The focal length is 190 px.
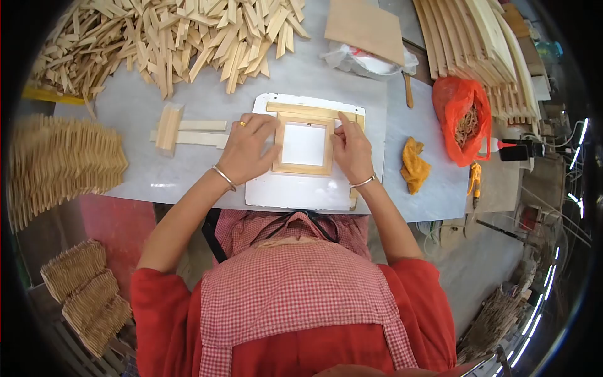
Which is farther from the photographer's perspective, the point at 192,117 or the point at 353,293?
the point at 192,117

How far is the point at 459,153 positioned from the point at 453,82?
203mm

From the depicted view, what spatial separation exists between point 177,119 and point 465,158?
694 mm

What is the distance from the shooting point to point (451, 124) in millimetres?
368

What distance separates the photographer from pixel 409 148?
1.304 ft

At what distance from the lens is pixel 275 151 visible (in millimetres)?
321

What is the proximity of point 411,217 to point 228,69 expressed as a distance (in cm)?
54.4

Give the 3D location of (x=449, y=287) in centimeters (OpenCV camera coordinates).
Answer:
(175.5, 120.0, 157.1)

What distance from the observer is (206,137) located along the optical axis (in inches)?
13.26

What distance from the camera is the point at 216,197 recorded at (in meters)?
0.262

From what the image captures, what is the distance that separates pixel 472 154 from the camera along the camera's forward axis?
1.257 feet

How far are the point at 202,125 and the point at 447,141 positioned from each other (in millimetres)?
591

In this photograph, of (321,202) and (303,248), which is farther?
(321,202)

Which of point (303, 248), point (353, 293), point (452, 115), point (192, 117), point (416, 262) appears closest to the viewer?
point (353, 293)

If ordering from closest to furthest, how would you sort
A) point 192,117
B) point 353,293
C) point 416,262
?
point 353,293 → point 416,262 → point 192,117

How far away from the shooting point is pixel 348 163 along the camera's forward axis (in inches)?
12.52

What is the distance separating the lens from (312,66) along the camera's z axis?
349mm

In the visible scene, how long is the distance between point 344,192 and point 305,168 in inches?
3.93

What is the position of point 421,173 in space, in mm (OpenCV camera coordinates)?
(282, -32, 393)

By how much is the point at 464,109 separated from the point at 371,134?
282 mm

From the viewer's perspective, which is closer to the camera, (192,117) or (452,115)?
(192,117)

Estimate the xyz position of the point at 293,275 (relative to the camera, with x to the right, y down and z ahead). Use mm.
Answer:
(-10, 96, 196)

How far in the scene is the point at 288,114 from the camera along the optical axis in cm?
34.8
